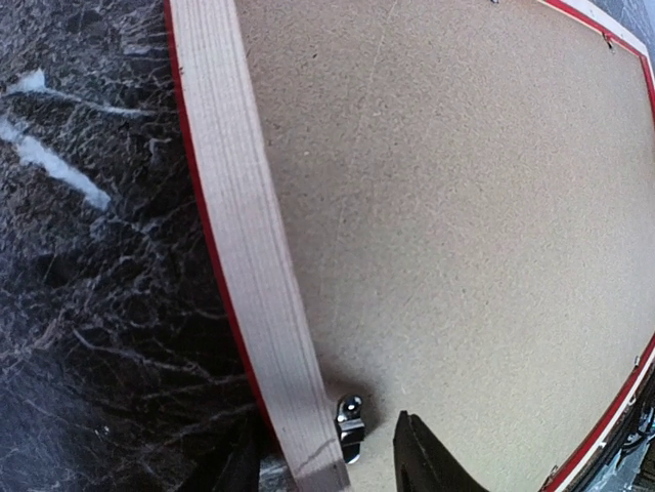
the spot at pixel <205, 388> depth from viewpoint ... 9cm
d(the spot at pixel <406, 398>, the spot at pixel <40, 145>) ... 13cm
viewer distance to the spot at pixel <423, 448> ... 7cm
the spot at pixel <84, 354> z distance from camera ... 8cm
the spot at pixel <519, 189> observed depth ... 12cm
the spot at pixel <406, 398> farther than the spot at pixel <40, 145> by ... 4cm
